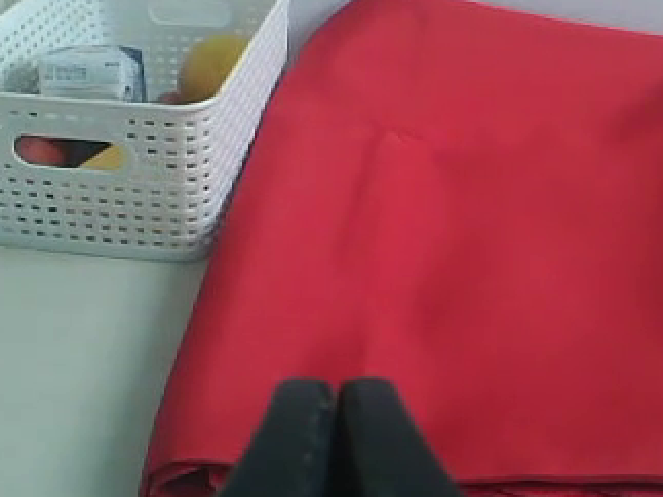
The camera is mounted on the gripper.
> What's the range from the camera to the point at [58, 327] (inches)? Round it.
18 in
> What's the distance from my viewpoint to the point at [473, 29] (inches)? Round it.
25 in
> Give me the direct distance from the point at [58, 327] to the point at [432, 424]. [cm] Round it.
18 cm
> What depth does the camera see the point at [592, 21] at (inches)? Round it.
26 in
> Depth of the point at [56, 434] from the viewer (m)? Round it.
0.40 m
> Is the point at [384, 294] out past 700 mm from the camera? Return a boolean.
False
